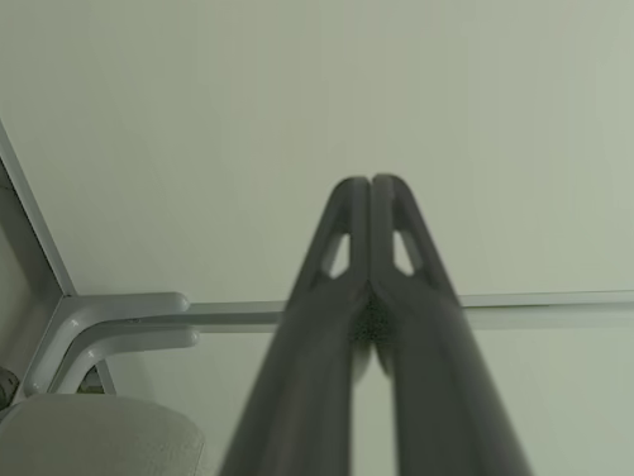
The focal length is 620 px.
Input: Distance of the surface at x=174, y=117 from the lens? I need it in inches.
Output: 30.2 in.
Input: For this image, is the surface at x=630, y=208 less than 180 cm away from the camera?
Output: Yes.
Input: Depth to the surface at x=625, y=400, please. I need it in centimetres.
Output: 103.9 cm.
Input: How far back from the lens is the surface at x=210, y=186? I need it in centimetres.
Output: 83.6 cm.
